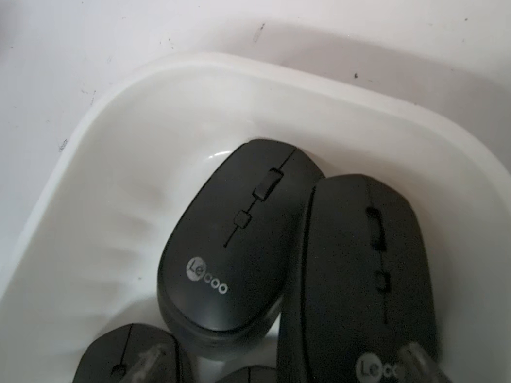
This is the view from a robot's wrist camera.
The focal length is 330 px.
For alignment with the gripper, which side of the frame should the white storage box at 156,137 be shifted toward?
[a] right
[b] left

[a]

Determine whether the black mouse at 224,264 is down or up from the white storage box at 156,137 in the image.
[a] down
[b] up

[a]

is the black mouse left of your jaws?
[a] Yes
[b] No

[a]

